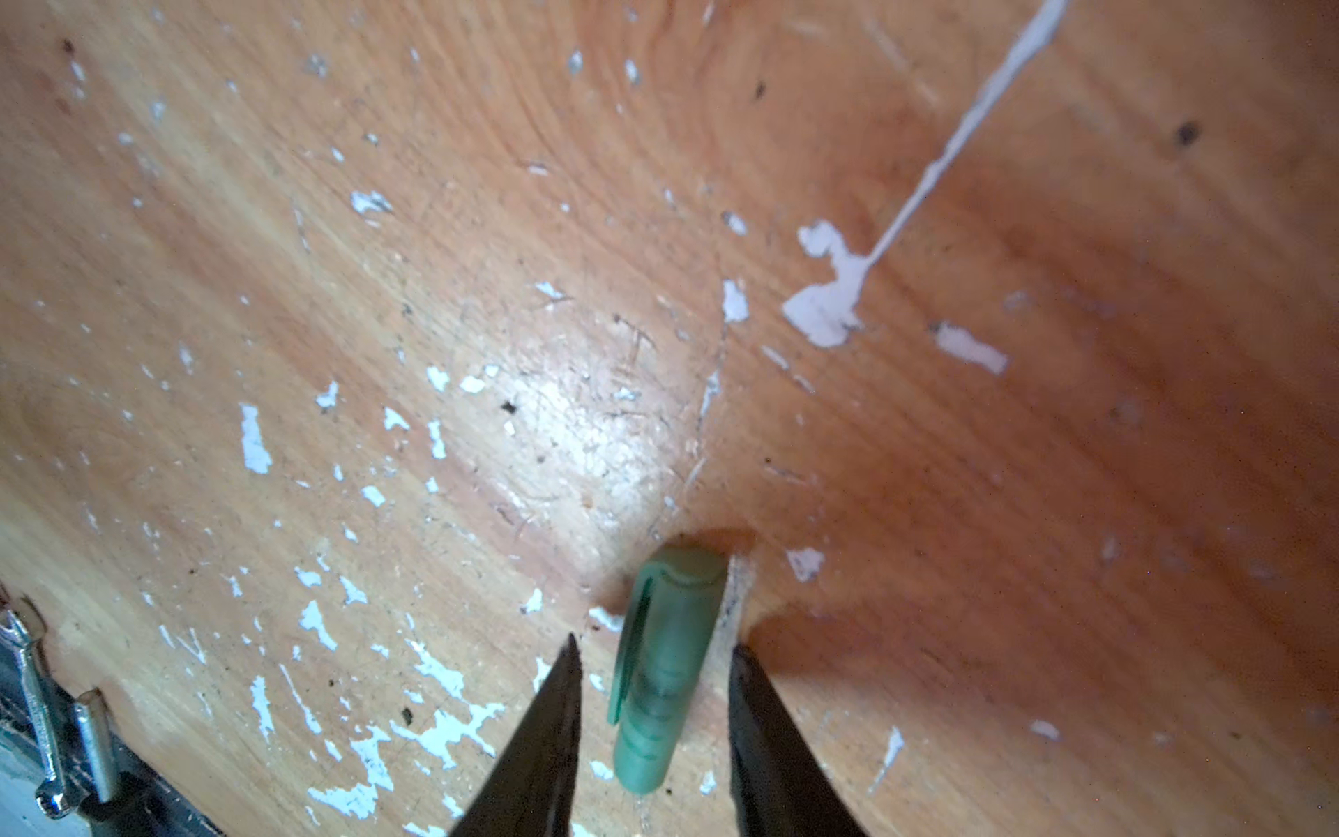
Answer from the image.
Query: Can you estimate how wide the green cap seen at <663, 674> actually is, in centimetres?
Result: ~2 centimetres
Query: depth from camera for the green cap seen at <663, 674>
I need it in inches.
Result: ~4 inches
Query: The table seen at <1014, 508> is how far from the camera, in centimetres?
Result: ~7 centimetres
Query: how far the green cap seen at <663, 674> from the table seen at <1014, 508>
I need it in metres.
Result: ~0.07 metres
